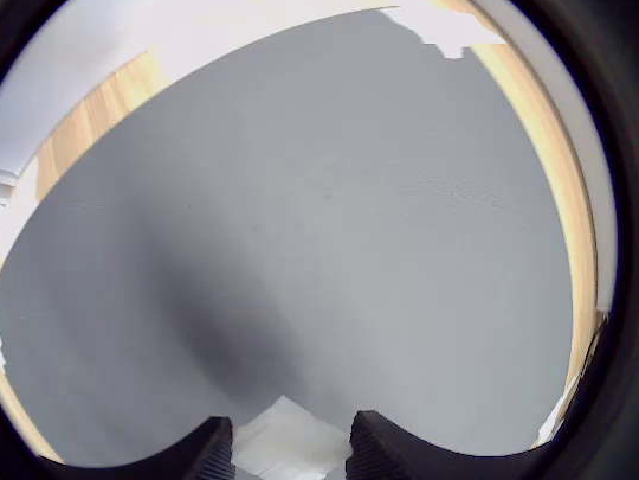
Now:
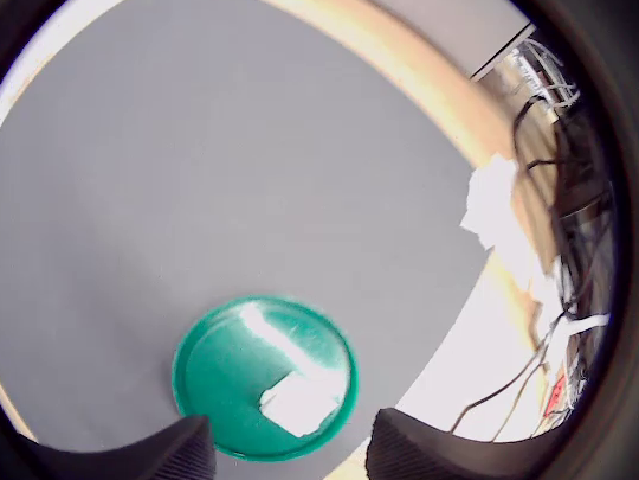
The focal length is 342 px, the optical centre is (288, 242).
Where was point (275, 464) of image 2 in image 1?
out of view
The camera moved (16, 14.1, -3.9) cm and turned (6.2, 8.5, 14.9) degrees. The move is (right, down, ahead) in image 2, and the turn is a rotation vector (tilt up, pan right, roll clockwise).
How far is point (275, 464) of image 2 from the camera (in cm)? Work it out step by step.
In image 1: out of view, so can't triangulate
Depth by eye ≈ 13.3 cm
